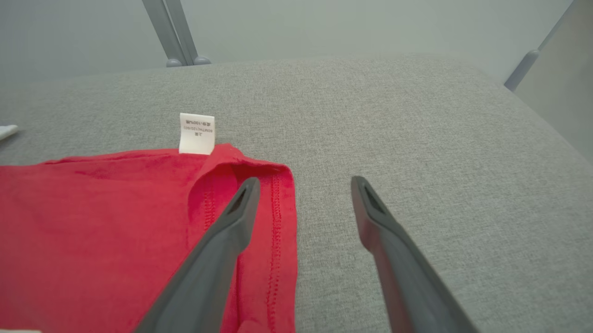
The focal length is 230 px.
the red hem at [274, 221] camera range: 15.0 centimetres.
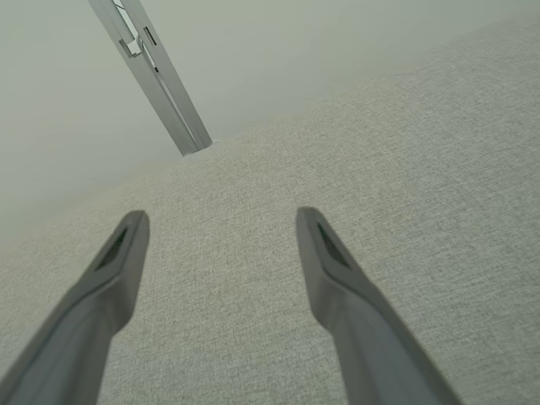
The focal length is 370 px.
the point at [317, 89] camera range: 74.4 centimetres.
